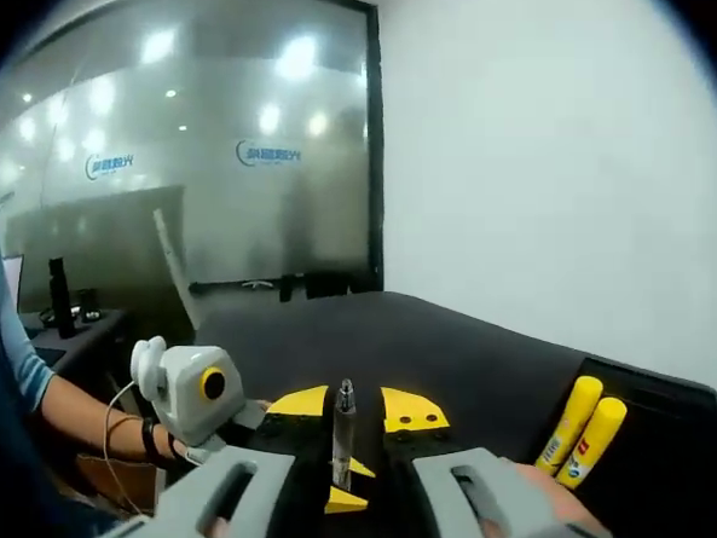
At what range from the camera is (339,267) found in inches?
39.81

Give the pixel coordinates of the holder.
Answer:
[666,400]

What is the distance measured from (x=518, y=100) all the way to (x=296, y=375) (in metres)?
0.765

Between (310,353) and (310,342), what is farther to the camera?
(310,342)

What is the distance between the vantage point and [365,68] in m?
0.925

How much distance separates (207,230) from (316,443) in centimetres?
88.0

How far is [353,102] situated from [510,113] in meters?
0.695

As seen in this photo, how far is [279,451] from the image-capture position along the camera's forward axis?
0.186ft

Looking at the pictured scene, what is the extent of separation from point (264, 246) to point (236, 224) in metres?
0.128

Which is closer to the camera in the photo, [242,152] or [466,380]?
[466,380]

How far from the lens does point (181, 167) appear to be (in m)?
0.675

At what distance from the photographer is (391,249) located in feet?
3.256

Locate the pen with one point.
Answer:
(341, 435)

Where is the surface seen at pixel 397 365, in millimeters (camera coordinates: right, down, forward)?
(67, 167, 416)

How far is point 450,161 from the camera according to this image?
0.675 m

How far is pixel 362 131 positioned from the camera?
3.189ft

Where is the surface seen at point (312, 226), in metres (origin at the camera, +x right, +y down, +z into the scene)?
(-0.171, -0.158, 0.936)

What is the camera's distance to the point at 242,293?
33.47 inches

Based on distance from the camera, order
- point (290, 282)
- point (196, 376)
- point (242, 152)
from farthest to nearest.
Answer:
point (290, 282) → point (242, 152) → point (196, 376)
